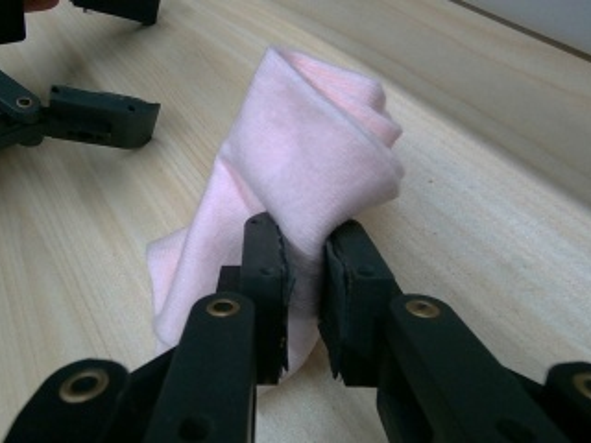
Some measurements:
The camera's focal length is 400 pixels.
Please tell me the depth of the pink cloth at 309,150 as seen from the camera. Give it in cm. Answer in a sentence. The pink cloth at 309,150 appears at a camera distance of 8.6 centimeters.
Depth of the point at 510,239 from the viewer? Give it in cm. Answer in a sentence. From the lens, the point at 510,239 is about 11.9 centimeters away.
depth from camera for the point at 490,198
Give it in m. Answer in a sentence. The depth of the point at 490,198 is 0.125 meters.
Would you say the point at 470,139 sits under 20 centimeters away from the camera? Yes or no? Yes
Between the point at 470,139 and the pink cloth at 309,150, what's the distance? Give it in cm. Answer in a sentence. In the real scene, the point at 470,139 and the pink cloth at 309,150 are separated by 7.3 centimeters, point to point.
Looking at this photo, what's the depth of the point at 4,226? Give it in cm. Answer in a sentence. The estimated depth of the point at 4,226 from the camera is 17.7 centimeters.
